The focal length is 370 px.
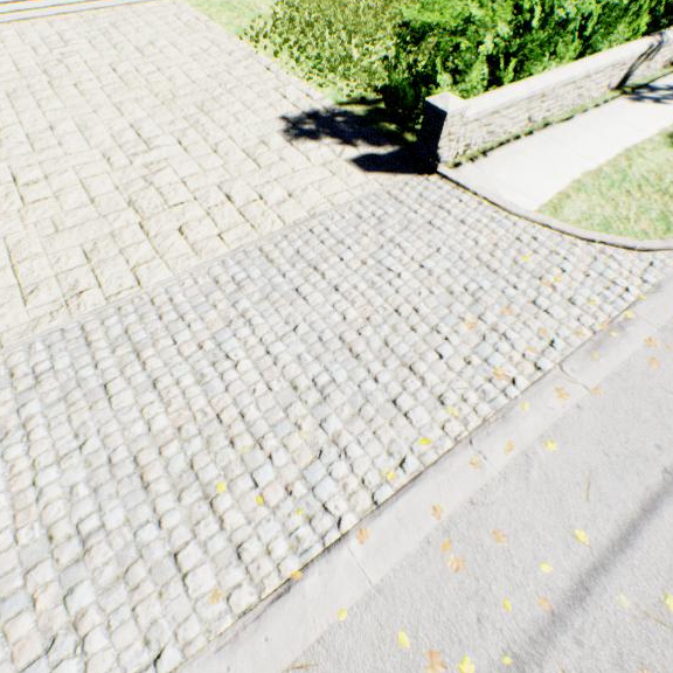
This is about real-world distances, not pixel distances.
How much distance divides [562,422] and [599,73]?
274 inches

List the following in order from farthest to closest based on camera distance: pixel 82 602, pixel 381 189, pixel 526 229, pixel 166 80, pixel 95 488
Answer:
pixel 166 80, pixel 381 189, pixel 526 229, pixel 95 488, pixel 82 602

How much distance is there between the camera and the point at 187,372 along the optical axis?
358 centimetres

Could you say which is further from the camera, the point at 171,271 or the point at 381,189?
the point at 381,189

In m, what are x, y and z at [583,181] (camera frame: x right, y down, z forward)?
(3.71, -2.34, 5.63)

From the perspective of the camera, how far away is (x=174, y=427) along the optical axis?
10.7 ft

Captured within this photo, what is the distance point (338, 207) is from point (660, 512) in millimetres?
4604

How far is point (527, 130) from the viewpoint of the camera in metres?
6.45

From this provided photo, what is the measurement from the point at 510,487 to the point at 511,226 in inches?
135

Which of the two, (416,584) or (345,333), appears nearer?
(416,584)

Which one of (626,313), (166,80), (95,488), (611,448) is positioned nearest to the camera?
(95,488)

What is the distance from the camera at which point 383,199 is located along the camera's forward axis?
17.4 ft

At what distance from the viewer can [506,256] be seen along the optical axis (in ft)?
15.4

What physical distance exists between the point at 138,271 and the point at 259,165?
2578 mm

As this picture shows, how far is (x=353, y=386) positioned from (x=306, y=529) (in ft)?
4.17

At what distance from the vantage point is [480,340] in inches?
157

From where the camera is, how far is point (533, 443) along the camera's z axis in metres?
3.39

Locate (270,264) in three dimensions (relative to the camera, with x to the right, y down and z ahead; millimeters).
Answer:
(-802, -873, 4470)

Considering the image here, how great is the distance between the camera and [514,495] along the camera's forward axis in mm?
3141

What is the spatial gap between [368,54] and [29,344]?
863cm

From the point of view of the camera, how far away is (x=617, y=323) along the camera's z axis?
421 centimetres

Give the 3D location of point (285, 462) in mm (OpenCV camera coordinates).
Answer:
(-429, 1045, 3155)

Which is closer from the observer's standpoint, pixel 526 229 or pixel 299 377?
pixel 299 377
